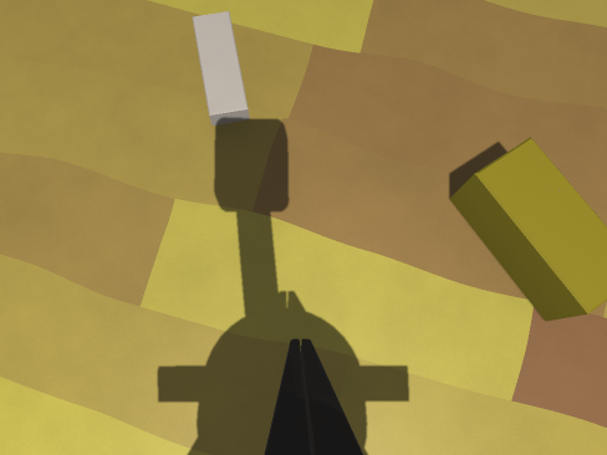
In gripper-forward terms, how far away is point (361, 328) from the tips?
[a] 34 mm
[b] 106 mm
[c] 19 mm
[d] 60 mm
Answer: [d] 60 mm
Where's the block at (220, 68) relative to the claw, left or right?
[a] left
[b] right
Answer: [a] left
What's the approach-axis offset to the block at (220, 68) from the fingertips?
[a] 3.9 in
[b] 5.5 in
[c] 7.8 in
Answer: [b] 5.5 in
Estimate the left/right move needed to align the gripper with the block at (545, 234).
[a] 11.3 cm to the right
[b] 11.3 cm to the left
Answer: [a] 11.3 cm to the right
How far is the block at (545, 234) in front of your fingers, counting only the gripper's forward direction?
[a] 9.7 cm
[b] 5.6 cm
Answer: [b] 5.6 cm
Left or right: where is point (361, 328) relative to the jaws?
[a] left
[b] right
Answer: [b] right
